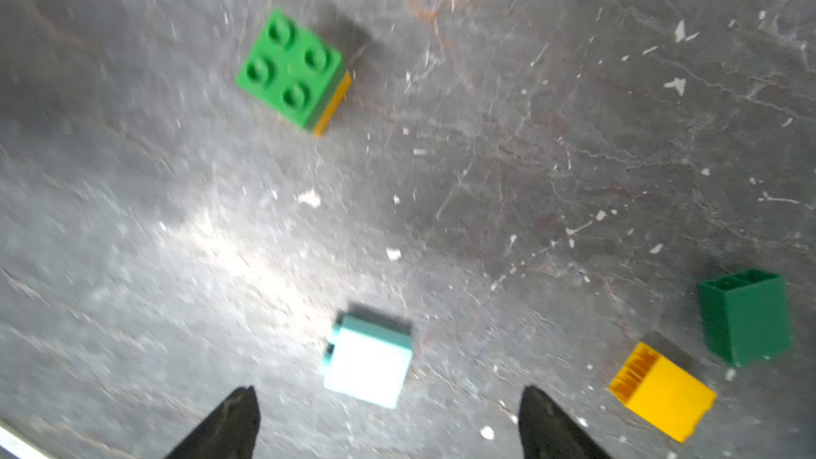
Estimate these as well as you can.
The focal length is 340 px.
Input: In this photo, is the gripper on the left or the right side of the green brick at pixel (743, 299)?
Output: left
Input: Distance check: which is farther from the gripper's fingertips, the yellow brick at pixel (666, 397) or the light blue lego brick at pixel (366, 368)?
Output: the yellow brick
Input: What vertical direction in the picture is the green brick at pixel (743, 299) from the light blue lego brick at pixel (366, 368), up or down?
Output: up
